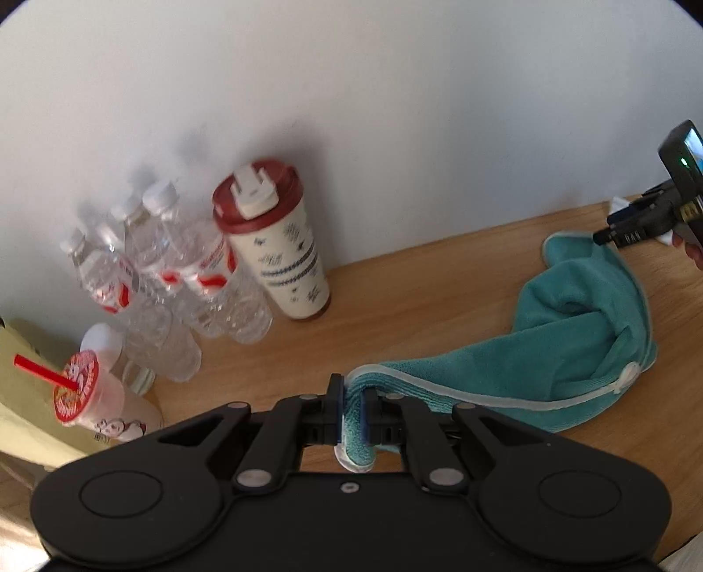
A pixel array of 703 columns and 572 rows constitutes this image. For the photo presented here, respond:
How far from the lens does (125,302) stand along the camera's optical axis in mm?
326

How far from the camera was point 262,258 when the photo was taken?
0.29m

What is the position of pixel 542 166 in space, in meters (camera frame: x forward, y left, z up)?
(0.365, -0.249, 0.171)

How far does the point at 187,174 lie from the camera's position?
0.29 meters

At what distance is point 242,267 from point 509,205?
0.35 m

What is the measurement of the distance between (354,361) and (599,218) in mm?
438

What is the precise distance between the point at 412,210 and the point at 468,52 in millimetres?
204

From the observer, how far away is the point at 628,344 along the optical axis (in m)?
0.24

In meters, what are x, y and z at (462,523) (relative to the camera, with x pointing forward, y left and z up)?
(0.044, -0.018, -0.040)

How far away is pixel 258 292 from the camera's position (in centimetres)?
37.1

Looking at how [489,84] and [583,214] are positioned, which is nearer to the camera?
[489,84]

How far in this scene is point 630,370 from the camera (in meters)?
0.22

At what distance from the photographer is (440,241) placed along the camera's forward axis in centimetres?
43.5

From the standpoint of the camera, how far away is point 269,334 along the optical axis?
15.66 inches

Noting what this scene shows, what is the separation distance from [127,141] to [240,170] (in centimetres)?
13.0

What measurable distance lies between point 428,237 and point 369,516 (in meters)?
0.41

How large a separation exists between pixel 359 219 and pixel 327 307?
0.12 m

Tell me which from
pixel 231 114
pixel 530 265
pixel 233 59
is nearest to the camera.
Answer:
pixel 233 59

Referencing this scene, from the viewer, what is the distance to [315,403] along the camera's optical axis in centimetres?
10.2

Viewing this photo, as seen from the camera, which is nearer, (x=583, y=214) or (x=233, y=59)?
(x=233, y=59)

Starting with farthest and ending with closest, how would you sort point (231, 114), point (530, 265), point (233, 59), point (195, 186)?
point (530, 265), point (195, 186), point (231, 114), point (233, 59)

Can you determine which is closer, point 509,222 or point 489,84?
point 489,84

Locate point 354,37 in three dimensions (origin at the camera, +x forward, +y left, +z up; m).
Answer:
(0.223, 0.002, 0.226)
